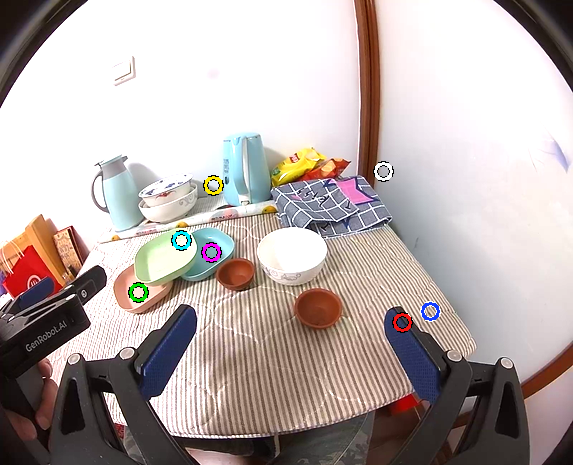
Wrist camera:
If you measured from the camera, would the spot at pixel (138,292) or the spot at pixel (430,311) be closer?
The spot at pixel (430,311).

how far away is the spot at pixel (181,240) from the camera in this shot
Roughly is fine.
44 cm.

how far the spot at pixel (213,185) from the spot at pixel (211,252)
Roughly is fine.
35 cm.

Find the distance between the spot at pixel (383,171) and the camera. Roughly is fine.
70 cm.

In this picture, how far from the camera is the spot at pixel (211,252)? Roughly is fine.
47 cm.

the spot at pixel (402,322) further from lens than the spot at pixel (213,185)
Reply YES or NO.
NO.

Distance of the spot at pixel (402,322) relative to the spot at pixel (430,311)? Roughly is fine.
33 cm.

